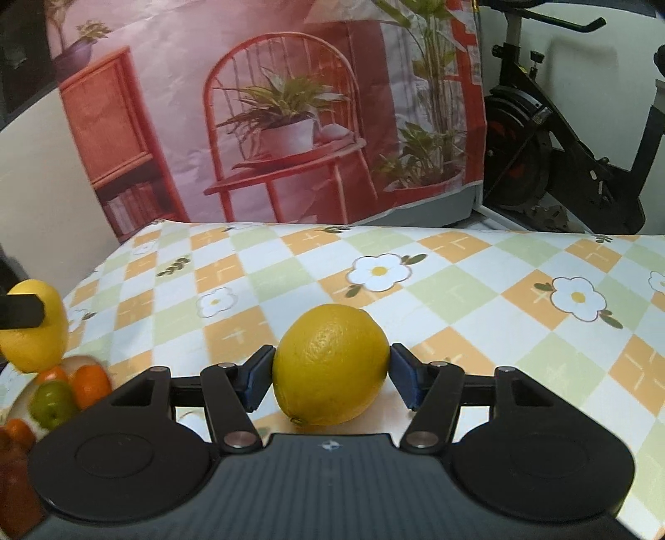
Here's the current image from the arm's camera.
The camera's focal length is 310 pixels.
> Of the large yellow fruit at pixel (331, 359) and the orange fruit at pixel (91, 385), which one is farther from the camera?
orange fruit
> Find the distance between the large yellow fruit at pixel (331, 359) and the exercise bike at pixel (525, 167). Report lengths in centimeters. Roughly is fine. Digits only.
119
> 7 centimetres wide hole, the large yellow fruit at pixel (331, 359) pass or not
True or false?
true
